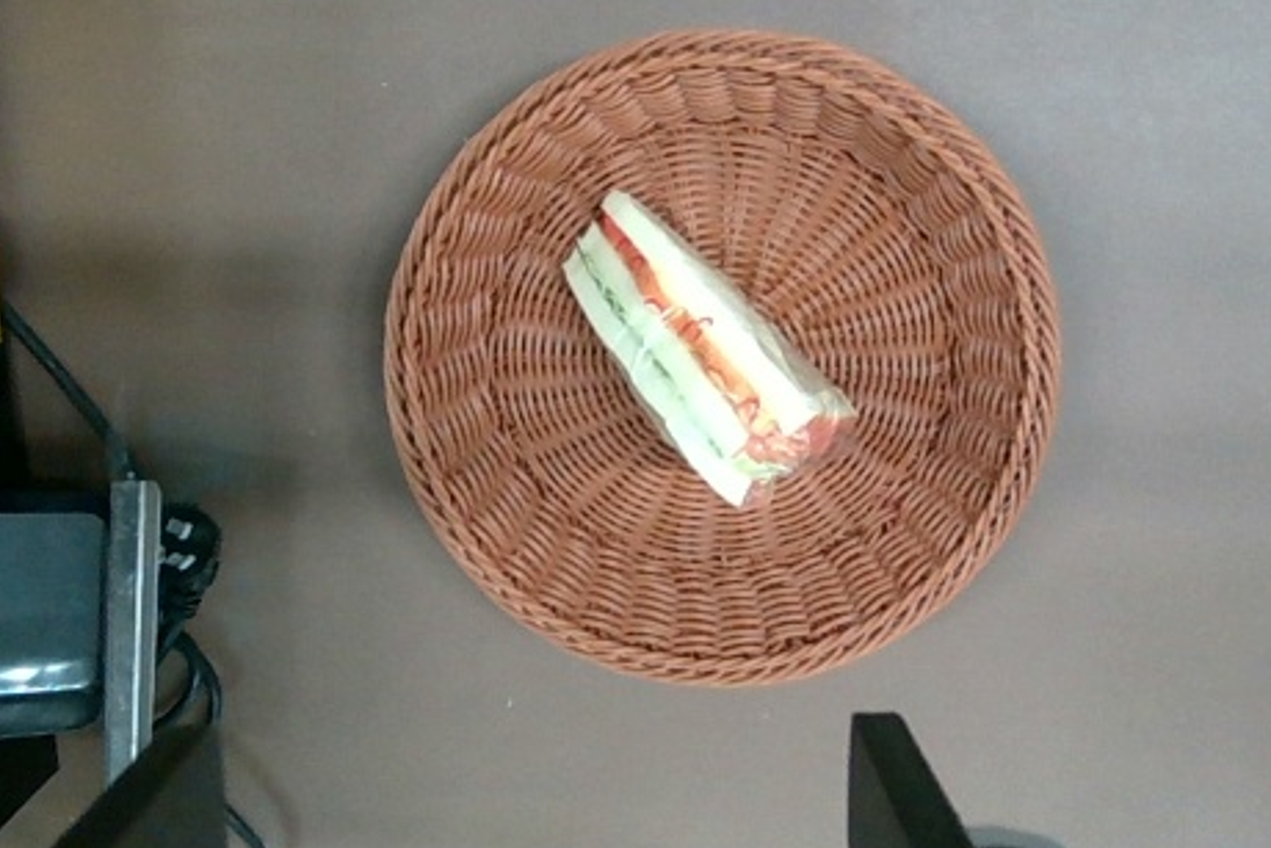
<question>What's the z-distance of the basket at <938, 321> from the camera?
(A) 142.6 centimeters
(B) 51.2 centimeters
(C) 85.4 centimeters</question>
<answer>(B) 51.2 centimeters</answer>
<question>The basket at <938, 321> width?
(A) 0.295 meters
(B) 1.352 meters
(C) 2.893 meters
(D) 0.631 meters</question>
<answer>(A) 0.295 meters</answer>
